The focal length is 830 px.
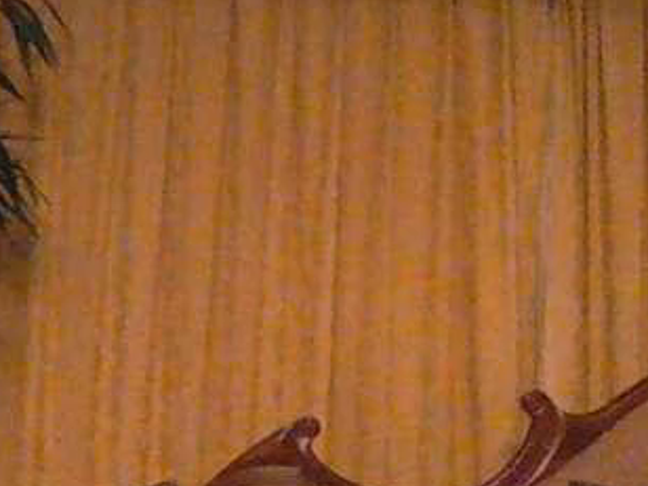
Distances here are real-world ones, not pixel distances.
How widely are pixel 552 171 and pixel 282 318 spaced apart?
95.2 centimetres

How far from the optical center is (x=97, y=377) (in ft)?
8.162

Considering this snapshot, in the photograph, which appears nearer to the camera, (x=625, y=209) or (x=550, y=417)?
(x=550, y=417)

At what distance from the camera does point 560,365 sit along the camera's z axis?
249.0 cm

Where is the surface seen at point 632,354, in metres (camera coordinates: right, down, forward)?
(0.944, 0.343, 2.500)

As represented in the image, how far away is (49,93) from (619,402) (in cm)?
188.6

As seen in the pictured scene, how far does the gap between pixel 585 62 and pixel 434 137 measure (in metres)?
0.550

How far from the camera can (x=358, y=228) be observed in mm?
2556

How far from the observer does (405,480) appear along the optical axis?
2.476 meters

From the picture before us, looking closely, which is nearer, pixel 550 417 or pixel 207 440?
pixel 550 417

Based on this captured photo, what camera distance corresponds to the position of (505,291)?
251.4 cm

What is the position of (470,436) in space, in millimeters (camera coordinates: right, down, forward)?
(446, 592, 2483)

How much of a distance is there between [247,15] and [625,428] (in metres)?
1.656

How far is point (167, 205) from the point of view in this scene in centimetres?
255.5

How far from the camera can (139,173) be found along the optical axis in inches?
101.05

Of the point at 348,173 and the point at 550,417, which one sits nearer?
the point at 550,417

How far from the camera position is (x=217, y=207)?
2556mm

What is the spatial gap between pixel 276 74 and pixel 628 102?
111.2 cm

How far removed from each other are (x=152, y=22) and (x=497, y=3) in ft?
3.558

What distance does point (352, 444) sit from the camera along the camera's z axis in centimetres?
247.6

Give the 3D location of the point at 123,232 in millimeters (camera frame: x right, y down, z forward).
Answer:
(-612, -29, 2542)
